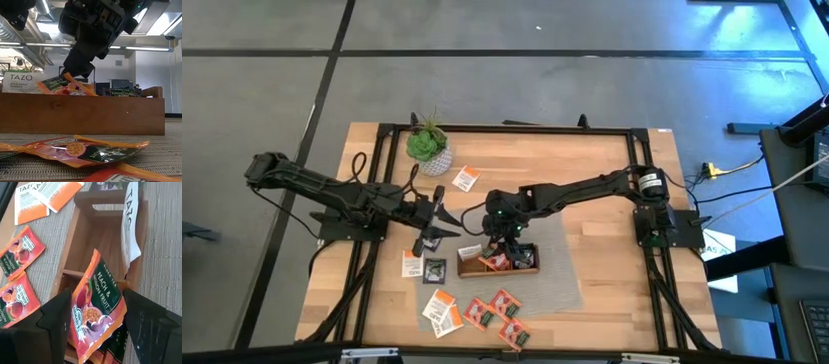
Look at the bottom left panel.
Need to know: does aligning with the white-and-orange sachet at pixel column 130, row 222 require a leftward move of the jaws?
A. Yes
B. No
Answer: B
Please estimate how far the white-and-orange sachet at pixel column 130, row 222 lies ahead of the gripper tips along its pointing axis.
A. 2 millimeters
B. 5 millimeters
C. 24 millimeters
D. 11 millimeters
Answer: C
